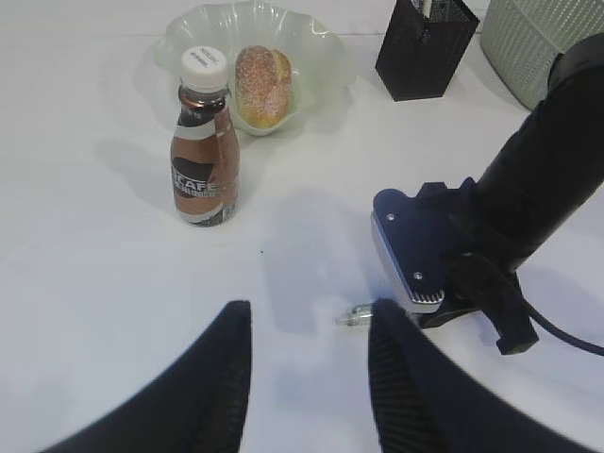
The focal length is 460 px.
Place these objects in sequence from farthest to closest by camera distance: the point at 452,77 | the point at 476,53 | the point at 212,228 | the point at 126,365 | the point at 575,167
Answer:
the point at 476,53
the point at 452,77
the point at 212,228
the point at 126,365
the point at 575,167

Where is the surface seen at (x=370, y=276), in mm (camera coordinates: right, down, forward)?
(62, 61, 428)

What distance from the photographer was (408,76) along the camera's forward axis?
22.32 inches

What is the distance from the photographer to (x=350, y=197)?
48.2 cm

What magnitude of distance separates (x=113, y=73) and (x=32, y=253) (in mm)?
247

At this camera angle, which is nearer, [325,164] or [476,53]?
[325,164]

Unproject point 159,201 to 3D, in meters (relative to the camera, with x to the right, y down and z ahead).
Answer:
(-0.138, -0.009, 0.445)

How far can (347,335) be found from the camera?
1.280 ft

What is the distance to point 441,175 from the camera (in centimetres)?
52.3

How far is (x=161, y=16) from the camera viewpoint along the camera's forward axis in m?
0.627

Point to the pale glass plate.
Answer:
(311, 41)

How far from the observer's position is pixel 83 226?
416 millimetres

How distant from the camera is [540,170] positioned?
25.8cm

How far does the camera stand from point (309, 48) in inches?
22.81

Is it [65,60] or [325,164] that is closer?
[325,164]

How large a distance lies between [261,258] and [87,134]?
0.229 meters

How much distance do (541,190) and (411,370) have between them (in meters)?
0.216

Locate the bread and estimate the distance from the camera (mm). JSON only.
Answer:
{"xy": [260, 85], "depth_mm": 483}

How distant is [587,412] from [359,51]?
0.495 meters

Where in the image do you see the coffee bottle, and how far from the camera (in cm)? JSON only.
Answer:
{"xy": [204, 160], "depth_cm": 36.5}
